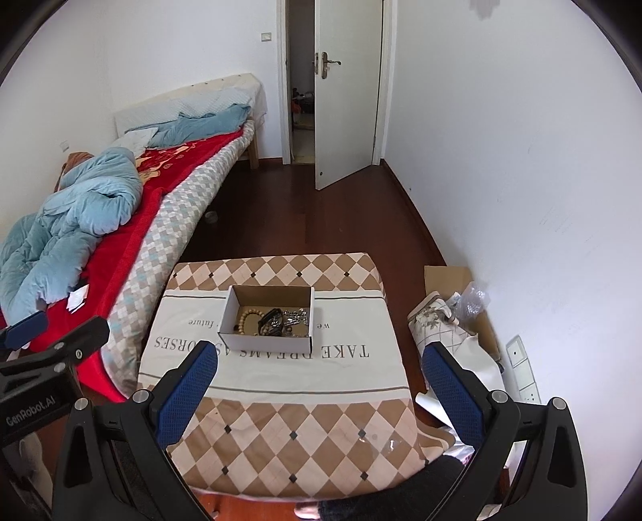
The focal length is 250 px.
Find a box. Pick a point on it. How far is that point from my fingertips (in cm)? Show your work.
Where the fingertips would meet: pixel (321, 340), depth ~ 12.9 cm
Box: pixel (264, 299), depth ~ 54.4 cm
Ahead = object depth - fingertip depth = 54.4 - 12.9 = 41.5 cm
Right of the fingertips ~ -12.4 cm
Down from the fingertips ~ 2.4 cm
Distance = sqrt(ahead**2 + right**2 + down**2) = sqrt(41.5**2 + (-12.4)**2 + 2.4**2) = 43.4 cm
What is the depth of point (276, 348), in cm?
46.7
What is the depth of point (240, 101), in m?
1.617
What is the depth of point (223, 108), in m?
1.638
